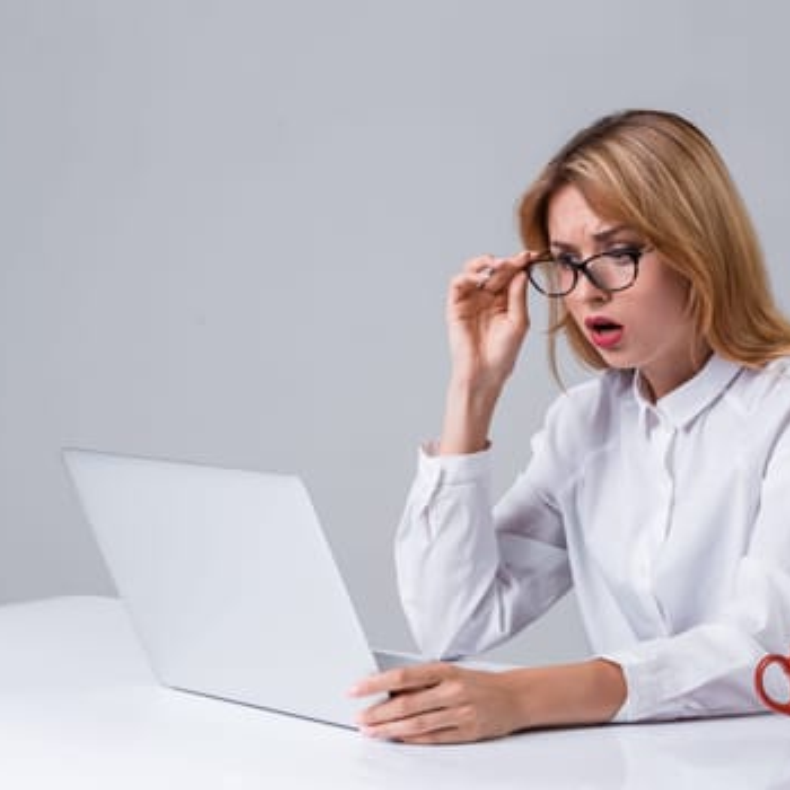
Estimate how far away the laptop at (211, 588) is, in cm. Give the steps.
Edges: (63, 452), (355, 725)
True size ≈ 33.0 cm
Size in pixels = sqrt((355 - 63)^2 + (725 - 452)^2) = 400 px
Focal length ≈ 2580 px
Depth = focal length * true size / size in pixels = 2580 * 33.0 / 400 = 212.8 cm
